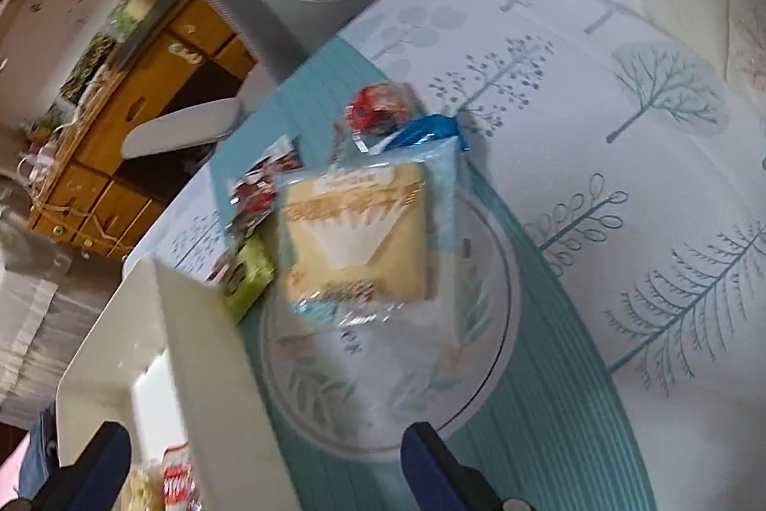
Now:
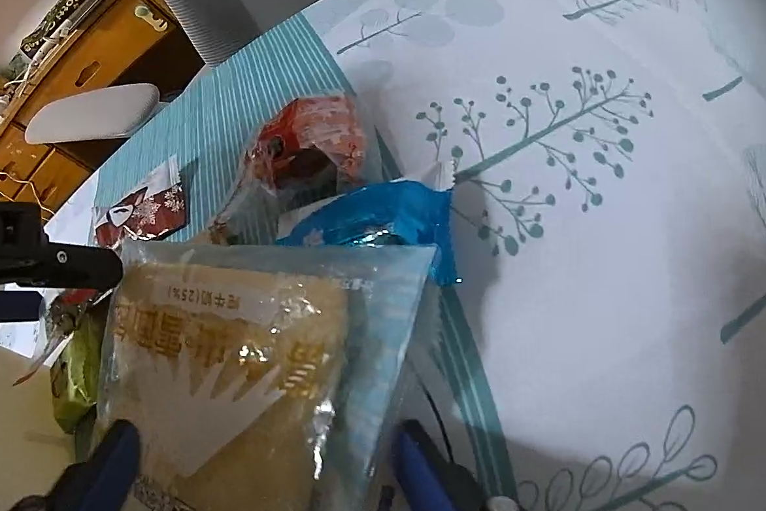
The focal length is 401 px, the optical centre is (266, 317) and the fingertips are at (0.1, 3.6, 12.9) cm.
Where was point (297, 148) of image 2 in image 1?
[373, 111]
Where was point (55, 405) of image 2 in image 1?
[229, 302]
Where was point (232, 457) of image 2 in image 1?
[387, 246]
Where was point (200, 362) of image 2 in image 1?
[356, 212]
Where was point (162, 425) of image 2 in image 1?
[339, 250]
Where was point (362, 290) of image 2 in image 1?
[426, 162]
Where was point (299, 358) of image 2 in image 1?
[410, 190]
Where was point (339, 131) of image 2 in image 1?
[393, 99]
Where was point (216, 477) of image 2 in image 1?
[379, 259]
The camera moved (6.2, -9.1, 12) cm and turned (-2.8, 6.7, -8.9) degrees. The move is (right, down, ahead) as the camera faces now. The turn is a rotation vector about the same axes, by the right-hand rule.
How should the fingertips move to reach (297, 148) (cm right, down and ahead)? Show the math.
In image 1: (373, 111)
Lens distortion: too large to triangulate
Estimated depth ~ 14.8 cm
Right of the camera ~ 1.2 cm
Down from the camera ~ -6.6 cm
Offset = (right, down, depth) - fingertips = (1.2, -6.6, 14.8) - (0.1, 3.6, 12.9) = (1.1, -10.2, 1.9) cm
Between the fingers? no
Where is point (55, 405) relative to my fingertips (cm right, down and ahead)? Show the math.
In image 1: (229, 302)
Lens distortion: too large to triangulate
Estimated depth ~ 21.6 cm
Right of the camera ~ -12.9 cm
Down from the camera ~ 5.4 cm
Offset = (right, down, depth) - fingertips = (-12.9, 5.4, 21.6) - (0.1, 3.6, 12.9) = (-13.0, 1.8, 8.7) cm
Between the fingers? no
